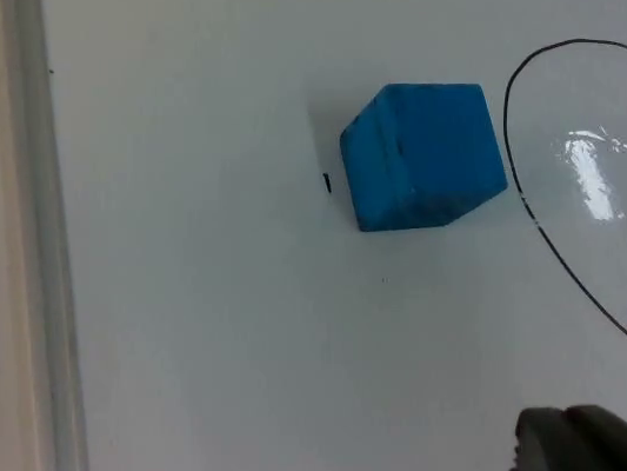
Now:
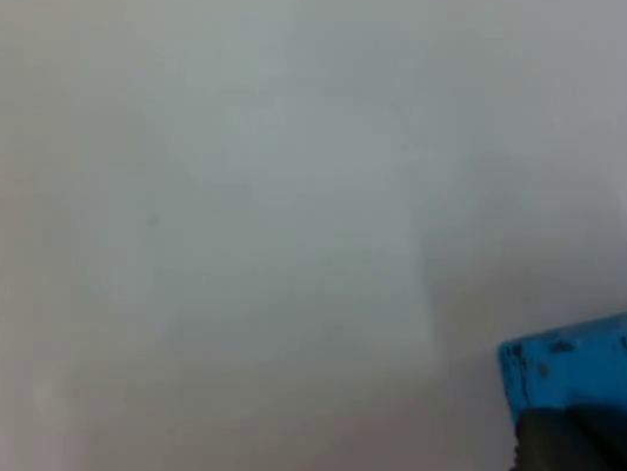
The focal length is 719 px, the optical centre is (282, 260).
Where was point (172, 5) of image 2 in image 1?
[253, 10]
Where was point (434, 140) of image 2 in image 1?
[356, 72]
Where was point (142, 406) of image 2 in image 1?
[243, 146]
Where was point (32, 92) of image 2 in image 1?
[204, 34]
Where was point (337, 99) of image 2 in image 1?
[316, 52]
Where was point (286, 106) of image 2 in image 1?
[296, 52]
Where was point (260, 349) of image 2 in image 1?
[286, 135]
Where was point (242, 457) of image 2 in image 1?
[280, 170]
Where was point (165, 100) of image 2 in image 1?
[251, 43]
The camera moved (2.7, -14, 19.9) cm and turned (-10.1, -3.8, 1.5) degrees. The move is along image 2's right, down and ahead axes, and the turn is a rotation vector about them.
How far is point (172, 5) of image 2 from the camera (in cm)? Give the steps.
Match in image 1: (253, 10)
Lens distortion: small
Corrected for the turn = (253, 10) rotated by (10.1, 3.8, -1.5) degrees = (292, -142)
Shift in y = -142 - 5 = -147 px
Pixels from centre = -142 - 260 = -402 px
Depth = (focal length · move down - pixels from centre · move ahead) / shift = (719 · (-14) - (-402) · 19.9) / (-147) = (-10066 - (-7999.8)) / (-147) = -2066.2 / (-147) = 14.1 cm
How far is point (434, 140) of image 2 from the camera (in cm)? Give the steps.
Match in image 1: (356, 72)
Lens distortion: small
Corrected for the turn = (356, 72) rotated by (10.1, 3.8, -1.5) degrees = (404, -77)
Shift in y = -77 - 140 = -217 px
Pixels from centre = -77 - 260 = -337 px
Depth = (focal length · move down - pixels from centre · move ahead) / shift = (719 · (-14) - (-337) · 19.9) / (-217) = (-10066 - (-6706.3)) / (-217) = -3359.7 / (-217) = 15.5 cm
